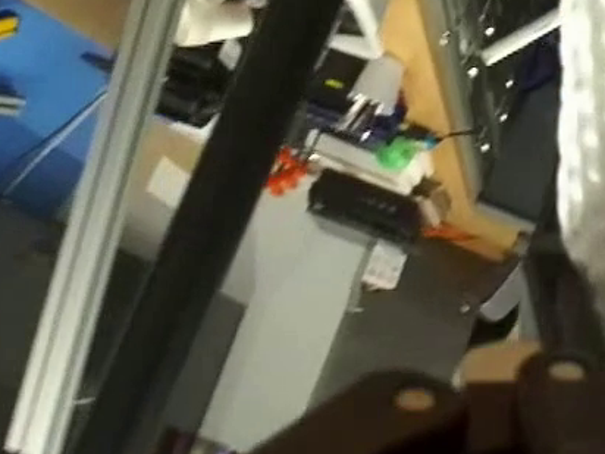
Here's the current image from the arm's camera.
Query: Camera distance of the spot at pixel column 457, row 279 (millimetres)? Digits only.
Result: 3403
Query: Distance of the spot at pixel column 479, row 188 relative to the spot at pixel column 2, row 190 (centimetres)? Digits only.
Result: 119.0
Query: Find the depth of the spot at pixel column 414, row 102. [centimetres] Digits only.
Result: 204.3
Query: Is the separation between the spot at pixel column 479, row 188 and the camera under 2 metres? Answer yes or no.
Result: No.
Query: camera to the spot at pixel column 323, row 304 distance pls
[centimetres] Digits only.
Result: 346.0
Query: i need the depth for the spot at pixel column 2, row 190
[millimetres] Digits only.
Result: 2280
